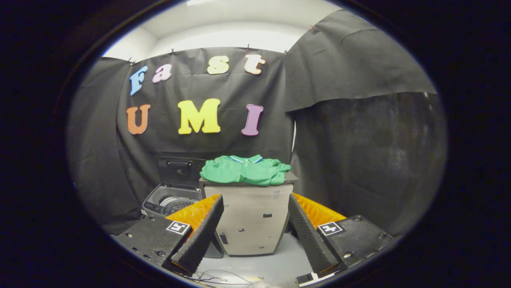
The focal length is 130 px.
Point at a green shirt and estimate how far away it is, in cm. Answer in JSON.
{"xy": [246, 169], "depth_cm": 49.5}
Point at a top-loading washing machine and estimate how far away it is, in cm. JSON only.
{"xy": [169, 202], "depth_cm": 55.2}
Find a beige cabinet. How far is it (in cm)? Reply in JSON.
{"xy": [251, 217], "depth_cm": 49.7}
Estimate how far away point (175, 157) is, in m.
0.94
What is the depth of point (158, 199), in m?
0.53
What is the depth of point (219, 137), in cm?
101.0
